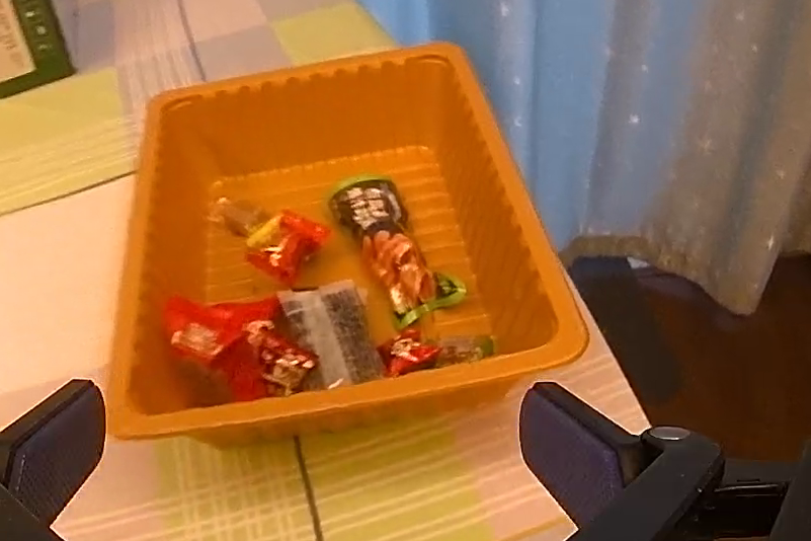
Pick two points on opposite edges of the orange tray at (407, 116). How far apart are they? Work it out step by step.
True span ~ 21.3 cm
Opposite edges: (123, 280), (535, 210)
Span in the image = sqrt((535 - 123)**2 + (280 - 210)**2) = 418 px
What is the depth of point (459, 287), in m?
0.41
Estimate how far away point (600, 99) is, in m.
1.11
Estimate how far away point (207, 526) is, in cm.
34.3
